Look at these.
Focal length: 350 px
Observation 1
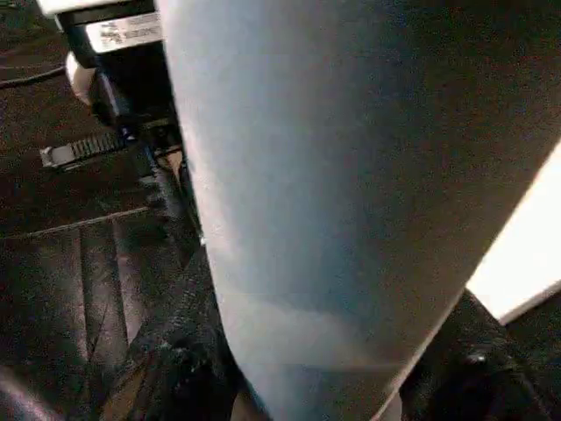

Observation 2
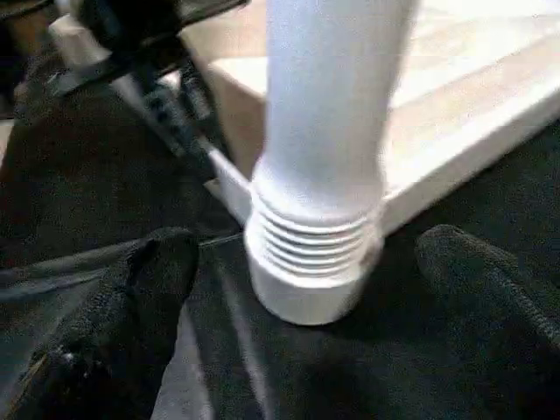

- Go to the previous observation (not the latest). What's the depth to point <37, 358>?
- Maybe 0.171 m.
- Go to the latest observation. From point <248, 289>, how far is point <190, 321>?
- Somewhere around 0.033 m.
